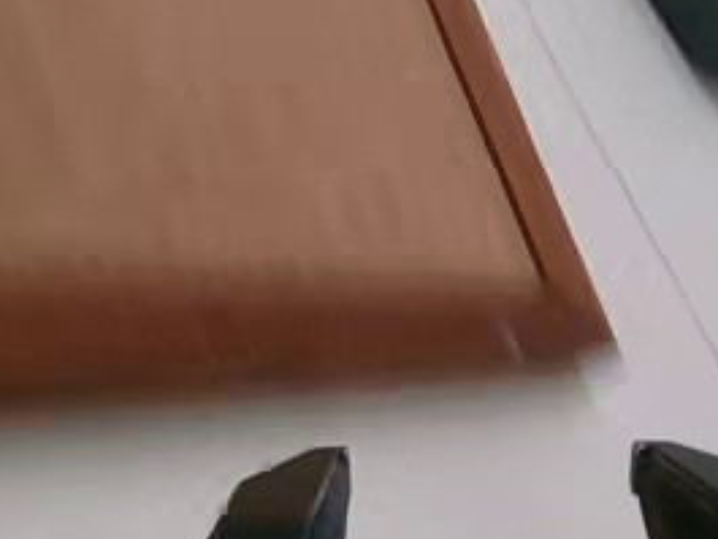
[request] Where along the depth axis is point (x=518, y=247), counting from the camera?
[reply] 9.7 in
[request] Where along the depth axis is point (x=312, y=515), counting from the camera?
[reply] 3.1 in
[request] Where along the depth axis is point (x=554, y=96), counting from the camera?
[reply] 12.9 in
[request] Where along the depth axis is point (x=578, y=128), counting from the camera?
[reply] 13.0 in
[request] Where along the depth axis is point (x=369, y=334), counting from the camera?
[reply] 7.6 in
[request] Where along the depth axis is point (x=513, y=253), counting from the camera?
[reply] 9.6 in
